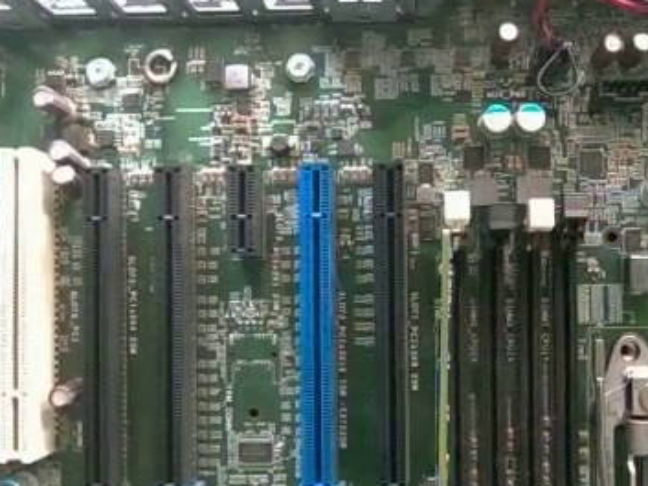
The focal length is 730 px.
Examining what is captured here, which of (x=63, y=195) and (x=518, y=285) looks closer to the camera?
(x=518, y=285)

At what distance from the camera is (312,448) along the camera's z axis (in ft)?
0.64

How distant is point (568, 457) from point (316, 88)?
127mm

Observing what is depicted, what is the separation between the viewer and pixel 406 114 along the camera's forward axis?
20.9 centimetres

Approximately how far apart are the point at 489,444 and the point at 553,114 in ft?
0.31

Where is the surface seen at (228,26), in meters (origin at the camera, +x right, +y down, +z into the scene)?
(-0.027, -0.063, 0.218)

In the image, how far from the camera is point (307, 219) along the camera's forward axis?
0.20 m

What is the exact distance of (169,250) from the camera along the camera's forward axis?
0.21 metres

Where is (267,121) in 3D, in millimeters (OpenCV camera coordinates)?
(-16, -35, 214)

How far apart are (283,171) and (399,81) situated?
0.04 m

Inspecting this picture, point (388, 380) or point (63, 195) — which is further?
point (63, 195)

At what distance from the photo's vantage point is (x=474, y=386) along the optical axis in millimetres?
198

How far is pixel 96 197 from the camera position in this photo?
0.21 metres

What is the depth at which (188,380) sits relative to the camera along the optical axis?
0.669 ft

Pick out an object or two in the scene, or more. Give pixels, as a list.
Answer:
- ram (445, 439)

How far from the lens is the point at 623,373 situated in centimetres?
19.4

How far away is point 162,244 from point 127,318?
0.03 m
